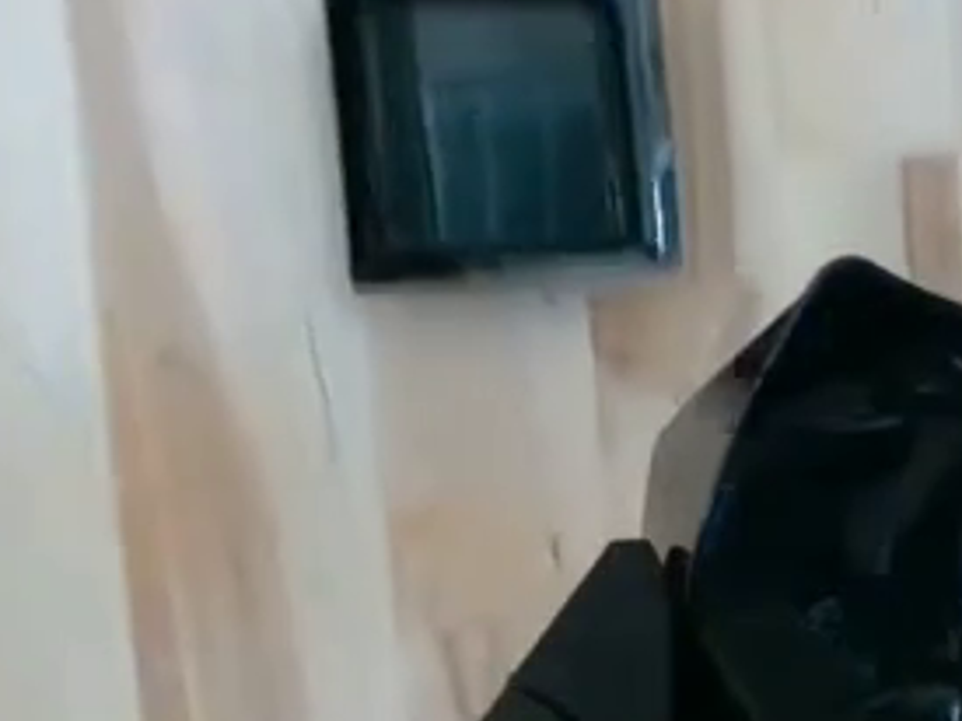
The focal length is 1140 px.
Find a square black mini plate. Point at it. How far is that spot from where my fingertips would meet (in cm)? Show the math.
Where the fingertips would meet: pixel (681, 600), depth: about 11.0 cm
Square black mini plate: pixel (491, 36), depth: about 20.8 cm
Ahead = object depth - fingertip depth = 20.8 - 11.0 = 9.8 cm
Right of the fingertips: about -2.6 cm
Down from the fingertips: about -8.6 cm
Straight-line distance = sqrt(ahead^2 + right^2 + down^2) = sqrt(9.8^2 + (-2.6)^2 + (-8.6)^2) = 13.3 cm
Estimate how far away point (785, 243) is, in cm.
23.7
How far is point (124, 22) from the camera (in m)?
0.19
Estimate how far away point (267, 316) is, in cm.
20.3
